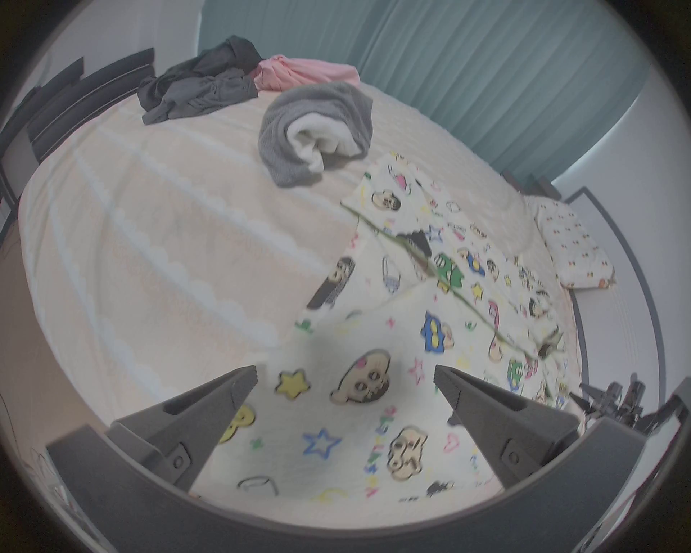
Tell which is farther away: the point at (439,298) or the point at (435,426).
point at (439,298)

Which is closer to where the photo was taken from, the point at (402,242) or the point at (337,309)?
point at (337,309)

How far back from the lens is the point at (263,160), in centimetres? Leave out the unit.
19.9

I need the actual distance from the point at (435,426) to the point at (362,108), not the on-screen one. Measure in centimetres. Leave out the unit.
40.6

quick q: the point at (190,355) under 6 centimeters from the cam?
no

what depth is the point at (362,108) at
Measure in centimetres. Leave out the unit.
22.2

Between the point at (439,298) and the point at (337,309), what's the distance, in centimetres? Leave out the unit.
11.8

